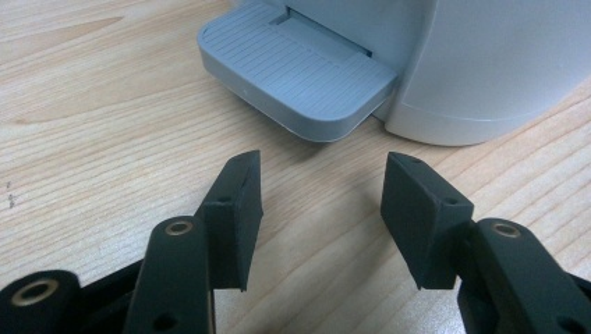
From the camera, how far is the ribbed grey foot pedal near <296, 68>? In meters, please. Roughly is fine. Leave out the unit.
0.10
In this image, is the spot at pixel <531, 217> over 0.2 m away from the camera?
No.
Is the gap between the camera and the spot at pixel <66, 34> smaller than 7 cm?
No.
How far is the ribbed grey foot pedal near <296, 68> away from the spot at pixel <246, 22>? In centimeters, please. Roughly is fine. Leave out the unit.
3
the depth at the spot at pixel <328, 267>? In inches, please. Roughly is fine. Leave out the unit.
4
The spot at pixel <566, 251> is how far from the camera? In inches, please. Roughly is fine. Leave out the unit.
4
